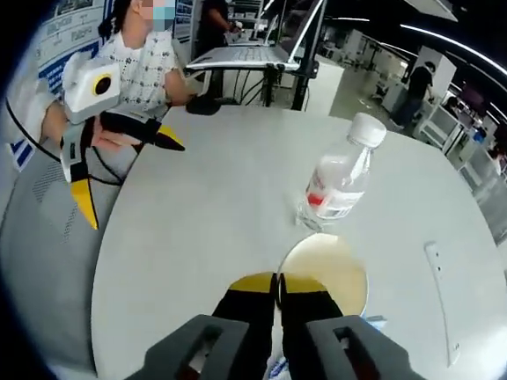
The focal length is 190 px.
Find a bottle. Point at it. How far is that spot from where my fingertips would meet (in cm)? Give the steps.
Where the fingertips would meet: at (291, 266), depth ≈ 12.8 cm
Bottle: at (336, 187), depth ≈ 17.0 cm
Ahead = object depth − fingertip depth = 17.0 − 12.8 = 4.2 cm
Right of the fingertips ≈ 4.6 cm
Down from the fingertips ≈ -5.9 cm
Total distance = √(ahead² + right² + down²) = √(4.2² + 4.6² + (-5.9)²) = 8.6 cm
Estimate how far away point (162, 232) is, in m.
0.218
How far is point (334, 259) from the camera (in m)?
0.118
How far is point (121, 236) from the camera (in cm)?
19.6
